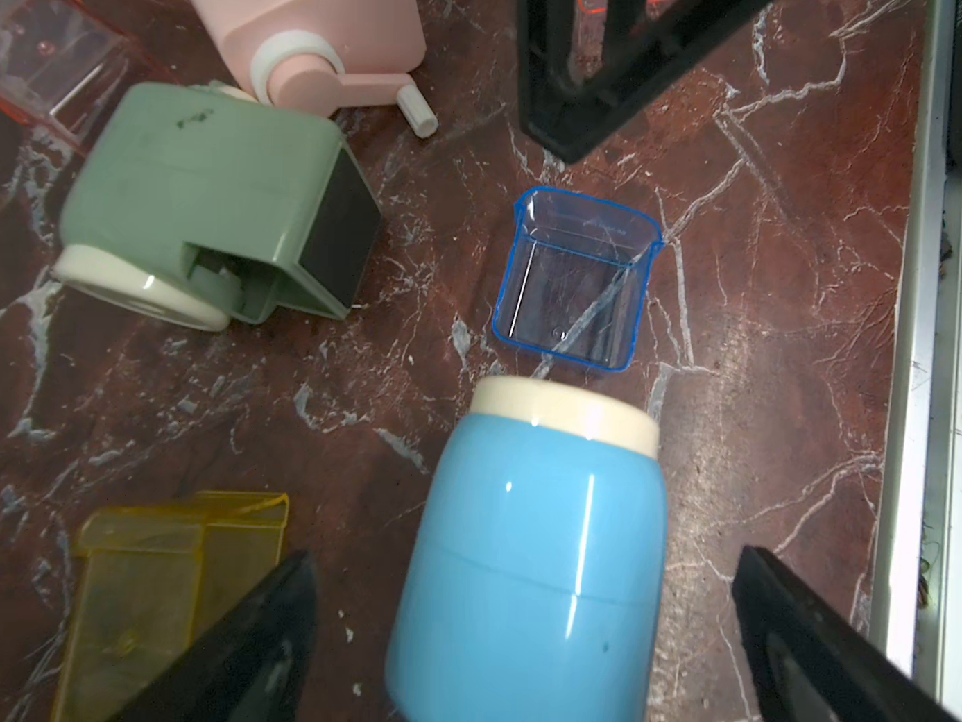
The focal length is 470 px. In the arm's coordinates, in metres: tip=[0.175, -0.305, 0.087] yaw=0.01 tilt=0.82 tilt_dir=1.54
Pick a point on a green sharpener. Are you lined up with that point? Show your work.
Green sharpener: at (220, 216)
Where the gripper would land, going straight down: (527, 566)
Offset right in the image ≈ -0.089 m
Offset up in the image ≈ 0.084 m
Image right, in the arm's axes = (cos(yaw), sin(yaw)) = (cos(0.01), sin(0.01)) = (1.000, 0.010)
Image up, in the arm's axes = (-sin(yaw), cos(yaw)) = (-0.010, 1.000)
Move = offset right * image right + offset up * image up = -0.089 * (1.000, 0.010) + 0.084 * (-0.010, 1.000) = (-0.090, 0.083) m
Goal = tip + move = (0.175, -0.305) + (-0.090, 0.083) = (0.085, -0.222) m
Distance to move = sqrt((-0.090)^2 + 0.083^2) = 0.122 m
Lined up (within 0.02 m)? 0.122 >= 0.02, so no
